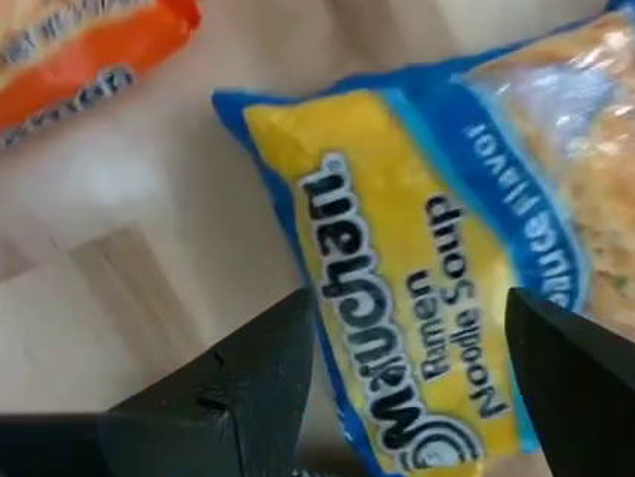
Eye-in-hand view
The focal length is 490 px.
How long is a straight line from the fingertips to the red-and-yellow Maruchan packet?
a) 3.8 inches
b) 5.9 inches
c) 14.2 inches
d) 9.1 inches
a
